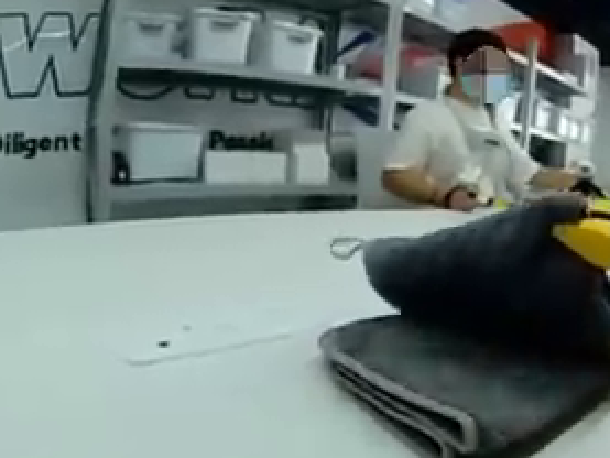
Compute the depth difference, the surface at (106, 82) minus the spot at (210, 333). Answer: 1.37 m.
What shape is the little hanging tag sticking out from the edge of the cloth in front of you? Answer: A small loop
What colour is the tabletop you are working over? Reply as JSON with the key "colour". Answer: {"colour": "white"}
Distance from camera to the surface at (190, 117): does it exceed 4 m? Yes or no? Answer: No.
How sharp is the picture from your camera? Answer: The picture is rather blurry and lacks fine detail.
